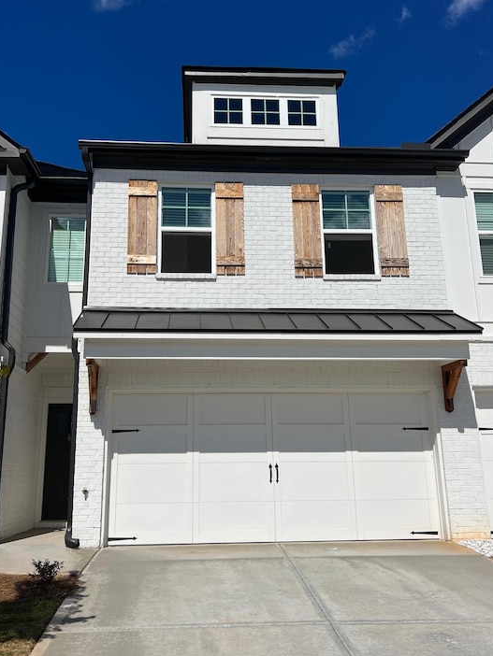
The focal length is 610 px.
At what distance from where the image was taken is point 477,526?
9683 mm

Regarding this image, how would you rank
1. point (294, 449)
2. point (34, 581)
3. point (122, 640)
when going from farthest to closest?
point (294, 449) → point (34, 581) → point (122, 640)

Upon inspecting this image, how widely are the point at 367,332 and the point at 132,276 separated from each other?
397 centimetres

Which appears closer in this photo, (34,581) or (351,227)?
(34,581)

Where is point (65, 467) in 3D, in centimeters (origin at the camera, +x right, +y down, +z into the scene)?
(-366, 283, 1235)

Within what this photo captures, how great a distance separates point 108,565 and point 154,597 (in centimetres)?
164

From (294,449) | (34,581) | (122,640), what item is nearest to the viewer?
(122,640)

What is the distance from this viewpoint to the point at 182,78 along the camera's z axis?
1302 centimetres

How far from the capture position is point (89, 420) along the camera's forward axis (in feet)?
31.1

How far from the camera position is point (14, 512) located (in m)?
10.6

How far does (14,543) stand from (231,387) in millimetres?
4292

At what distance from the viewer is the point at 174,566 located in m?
7.99

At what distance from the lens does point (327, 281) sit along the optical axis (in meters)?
10.4

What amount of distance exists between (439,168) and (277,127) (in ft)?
11.2

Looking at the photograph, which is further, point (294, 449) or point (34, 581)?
point (294, 449)

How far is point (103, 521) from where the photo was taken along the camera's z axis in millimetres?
9217

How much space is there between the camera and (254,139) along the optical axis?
12362 mm

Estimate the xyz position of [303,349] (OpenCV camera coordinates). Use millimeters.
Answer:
(847, 310, 9079)

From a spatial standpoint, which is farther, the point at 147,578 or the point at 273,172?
the point at 273,172

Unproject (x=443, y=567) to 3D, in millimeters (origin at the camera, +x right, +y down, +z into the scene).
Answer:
(2555, 3104, 7999)

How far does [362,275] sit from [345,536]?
4.29 metres

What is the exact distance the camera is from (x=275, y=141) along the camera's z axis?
487 inches

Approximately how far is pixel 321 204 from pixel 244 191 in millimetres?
1390
